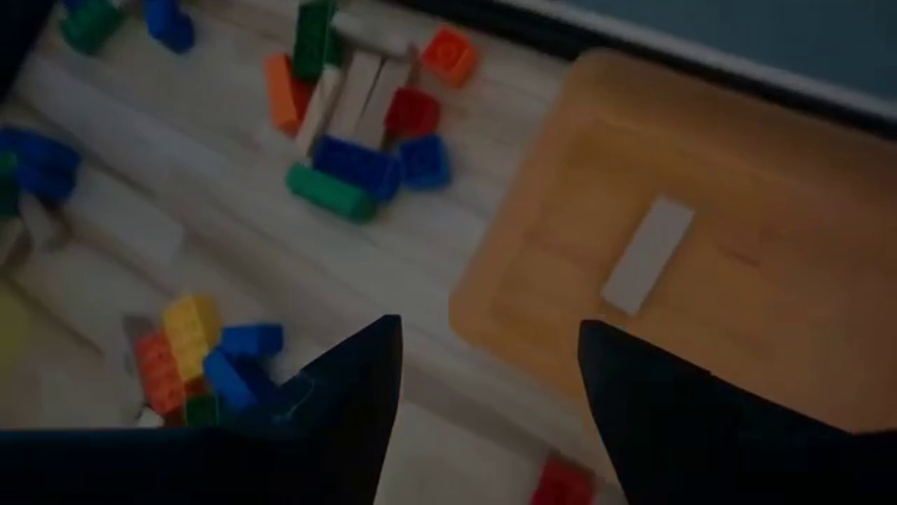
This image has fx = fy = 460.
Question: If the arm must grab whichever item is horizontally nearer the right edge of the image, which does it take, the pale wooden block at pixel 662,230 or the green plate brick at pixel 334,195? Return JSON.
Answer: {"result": "the pale wooden block"}

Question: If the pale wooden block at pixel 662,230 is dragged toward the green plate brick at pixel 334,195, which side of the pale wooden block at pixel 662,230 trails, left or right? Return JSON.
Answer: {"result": "right"}

